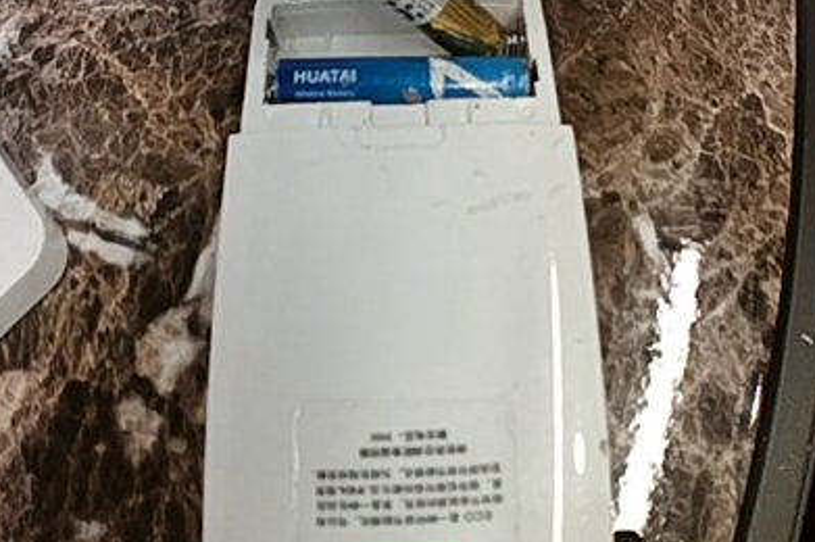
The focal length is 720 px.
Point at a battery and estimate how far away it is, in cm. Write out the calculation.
Pixel: (330, 80)
Endpoints: (275, 82), (528, 78)
Span in the image = √((528 − 275)² + (82 − 78)²) = 253 px
Real span ≈ 4.1 cm
Depth = focal length × real span / span in the image = 720 × 4.1 / 253 = 11.7 cm
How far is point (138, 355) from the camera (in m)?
0.113
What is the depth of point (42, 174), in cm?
12.8
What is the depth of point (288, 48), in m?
0.123
